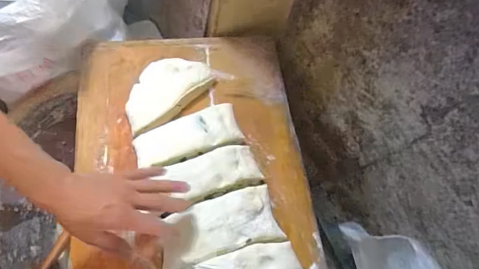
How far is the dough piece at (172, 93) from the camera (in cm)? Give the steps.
Edge pixels: (131, 133), (209, 67)
Real span ≈ 18.6 cm
Apparent span = √((209 - 131)² + (133 - 67)²) = 102 px
Focal length ≈ 380 px
Distance from the camera = focal length · real span / apparent span = 380 · 18.6 / 102 = 69.3 cm
